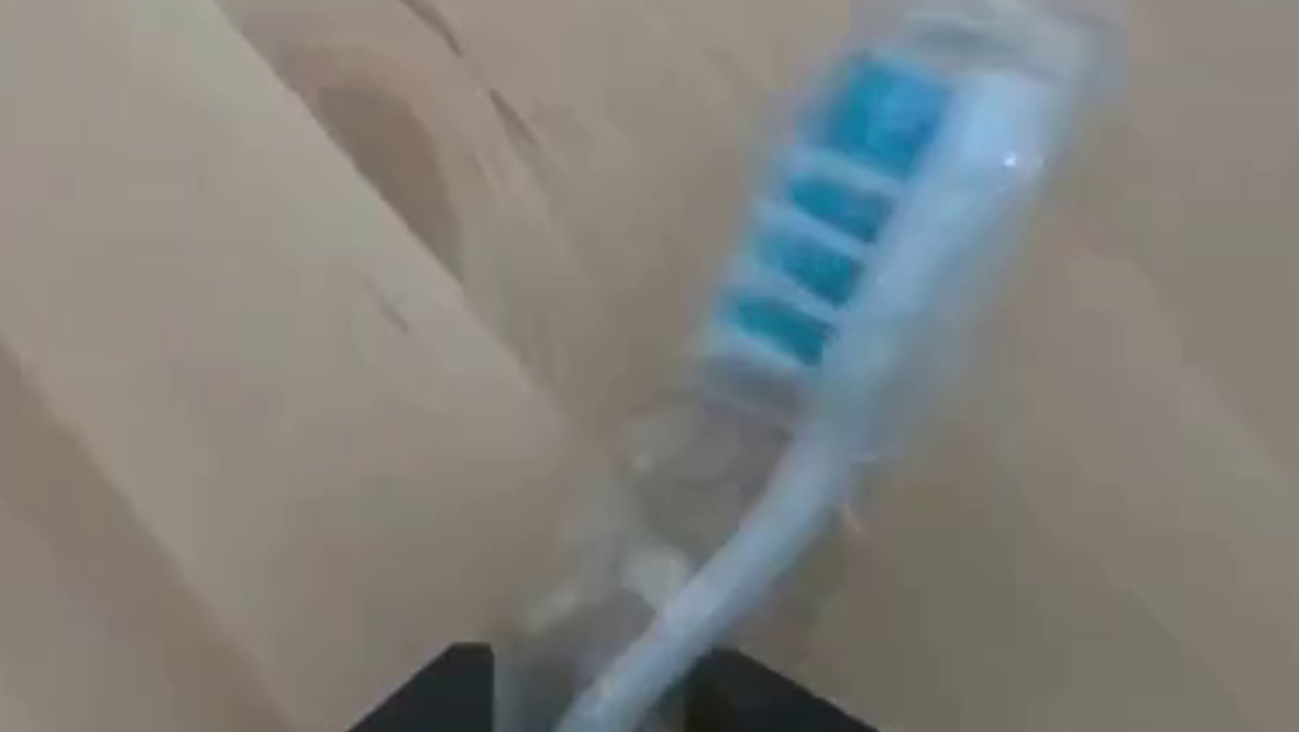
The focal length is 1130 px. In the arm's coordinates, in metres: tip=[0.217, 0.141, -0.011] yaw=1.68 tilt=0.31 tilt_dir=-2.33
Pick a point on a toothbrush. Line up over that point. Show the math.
Toothbrush: pixel (813, 471)
Going straight down, the gripper lands at: (624, 686)
Offset right in the picture ≈ 0.018 m
Offset up in the picture ≈ 0.022 m
Picture right, in the arm's axes = (cos(yaw), sin(yaw)) = (cos(1.68), sin(1.68)) = (-0.109, 0.994)
Picture up, in the arm's axes = (-sin(yaw), cos(yaw)) = (-0.994, -0.109)
Move = offset right × picture right + offset up × picture up = 0.018 × (-0.109, 0.994) + 0.022 × (-0.994, -0.109) = (-0.024, 0.015) m
New position = tip + move = (0.217, 0.141) + (-0.024, 0.015) = (0.193, 0.156) m
Distance to move = √((-0.024)² + 0.015²) = 0.028 m
Lined up already (within 0.02 m)? 0.028 ≥ 0.02, so no
